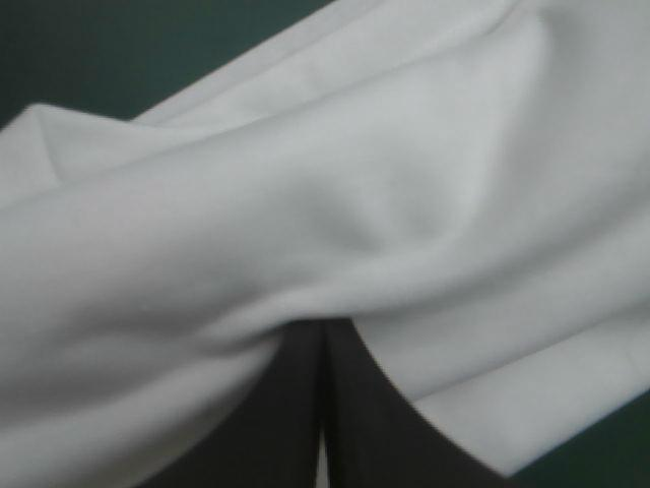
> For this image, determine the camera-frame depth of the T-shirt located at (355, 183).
11.0 cm
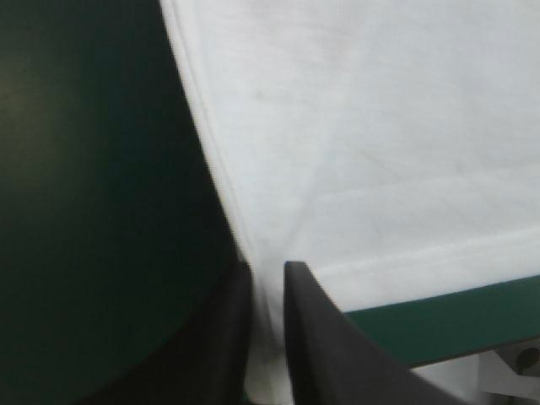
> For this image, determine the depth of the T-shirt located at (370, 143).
15.7 cm
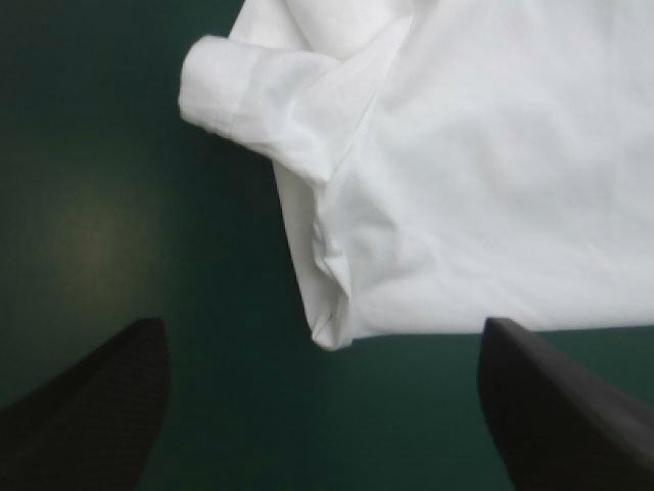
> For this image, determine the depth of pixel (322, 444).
25.3 cm
